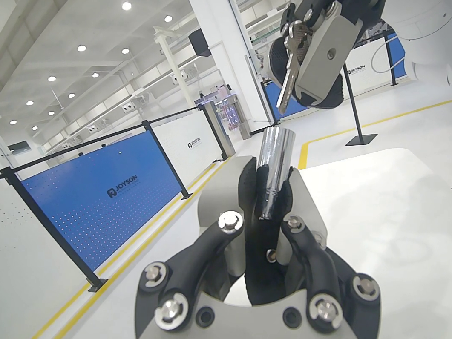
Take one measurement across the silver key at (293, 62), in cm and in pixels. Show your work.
Physical size ≈ 4.8 cm
Opposite edges: (289, 98), (299, 20)
Size in the image = √((299 - 289)² + (98 - 20)²) = 79 px
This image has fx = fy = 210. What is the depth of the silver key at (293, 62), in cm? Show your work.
Depth = focal length · physical size / size in the image = 210 · 4.8 / 79 = 12.8 cm
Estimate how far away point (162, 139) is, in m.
2.814
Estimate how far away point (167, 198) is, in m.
2.713
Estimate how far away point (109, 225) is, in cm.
195.1
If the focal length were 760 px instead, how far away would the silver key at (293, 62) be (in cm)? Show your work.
Depth = focal length · physical size / size in the image = 760 · 4.8 / 79 = 46.2 cm
